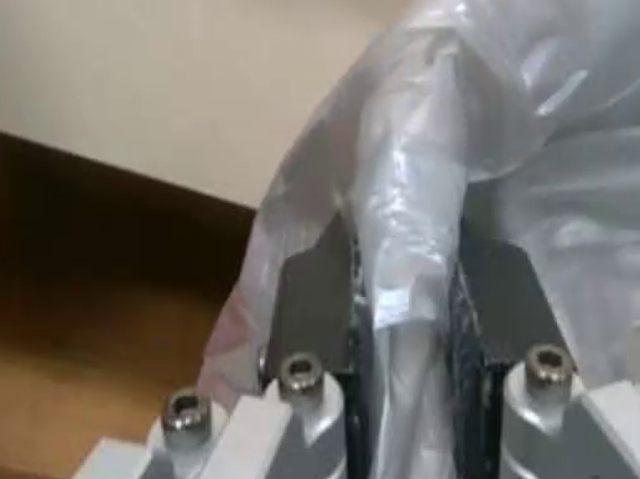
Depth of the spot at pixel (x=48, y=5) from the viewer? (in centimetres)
32.5 cm from the camera.
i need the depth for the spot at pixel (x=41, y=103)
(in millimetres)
It's about 346 mm away.
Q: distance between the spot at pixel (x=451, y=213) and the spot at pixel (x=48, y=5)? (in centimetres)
Around 27.9 cm, point to point.
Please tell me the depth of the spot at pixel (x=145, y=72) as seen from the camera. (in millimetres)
I'd say 340 mm.
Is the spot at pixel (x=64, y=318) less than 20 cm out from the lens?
No
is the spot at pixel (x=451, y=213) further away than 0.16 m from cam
No
